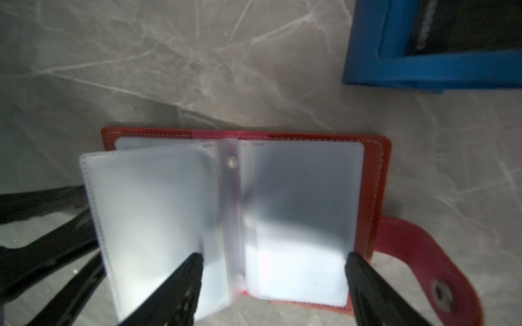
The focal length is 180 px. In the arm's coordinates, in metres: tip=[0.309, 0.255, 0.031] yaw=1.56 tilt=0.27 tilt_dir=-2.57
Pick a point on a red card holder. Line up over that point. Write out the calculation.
Red card holder: pixel (387, 234)
Going straight down, the gripper lands at: (269, 257)
Gap right in the image: about 0.061 m
Gap up in the image: about 0.014 m
Image right, in the arm's axes = (cos(yaw), sin(yaw)) = (cos(1.56), sin(1.56)) = (0.011, 1.000)
Image up, in the arm's axes = (-sin(yaw), cos(yaw)) = (-1.000, 0.011)
Move = gap right * image right + gap up * image up = 0.061 * (0.011, 1.000) + 0.014 * (-1.000, 0.011) = (-0.013, 0.061) m
New position = tip + move = (0.309, 0.255) + (-0.013, 0.061) = (0.296, 0.316) m
Length of the move = sqrt((-0.013)^2 + 0.061^2) = 0.062 m
Lined up to begin with (within 0.02 m)? 0.062 >= 0.02, so no
